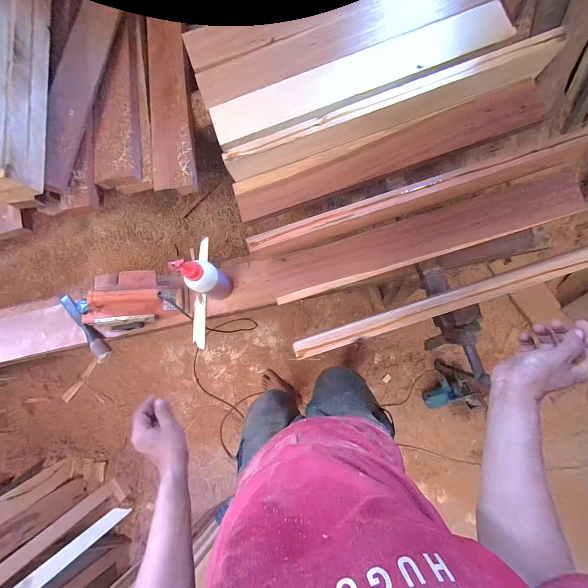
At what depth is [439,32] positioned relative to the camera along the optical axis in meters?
0.658

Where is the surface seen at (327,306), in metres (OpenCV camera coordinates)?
(0.182, 0.066, 1.396)

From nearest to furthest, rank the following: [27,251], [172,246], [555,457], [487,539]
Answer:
[487,539] < [172,246] < [27,251] < [555,457]

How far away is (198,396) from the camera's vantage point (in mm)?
1377

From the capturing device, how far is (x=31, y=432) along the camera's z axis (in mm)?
1384

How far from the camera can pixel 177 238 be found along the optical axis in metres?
1.025

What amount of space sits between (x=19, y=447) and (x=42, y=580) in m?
0.638

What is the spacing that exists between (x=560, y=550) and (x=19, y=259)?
5.819ft

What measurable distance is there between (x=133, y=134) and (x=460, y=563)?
0.993m

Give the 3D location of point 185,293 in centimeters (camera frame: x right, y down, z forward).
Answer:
(-29.8, -0.2, 71.2)

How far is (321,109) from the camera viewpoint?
2.068 ft

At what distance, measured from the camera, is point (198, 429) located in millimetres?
1352

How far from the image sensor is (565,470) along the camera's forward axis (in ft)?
4.640

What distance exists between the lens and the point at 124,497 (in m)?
1.300

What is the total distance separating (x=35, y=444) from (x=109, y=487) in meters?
0.496

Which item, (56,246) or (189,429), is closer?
(56,246)

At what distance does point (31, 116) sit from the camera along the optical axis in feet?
1.893

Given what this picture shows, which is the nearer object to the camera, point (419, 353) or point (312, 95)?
point (312, 95)

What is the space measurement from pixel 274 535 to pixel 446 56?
989 millimetres

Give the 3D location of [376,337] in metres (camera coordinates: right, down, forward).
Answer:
(0.429, 0.227, 1.344)

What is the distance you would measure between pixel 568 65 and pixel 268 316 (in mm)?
1469

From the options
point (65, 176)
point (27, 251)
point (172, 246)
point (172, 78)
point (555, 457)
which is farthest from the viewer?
point (555, 457)

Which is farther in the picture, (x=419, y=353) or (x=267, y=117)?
(x=419, y=353)
